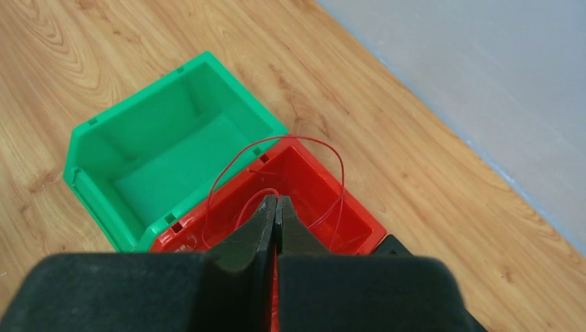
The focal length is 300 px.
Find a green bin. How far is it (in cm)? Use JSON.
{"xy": [153, 149], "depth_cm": 32.3}
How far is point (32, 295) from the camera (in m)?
0.031
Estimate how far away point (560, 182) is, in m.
0.314
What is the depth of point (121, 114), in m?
0.262
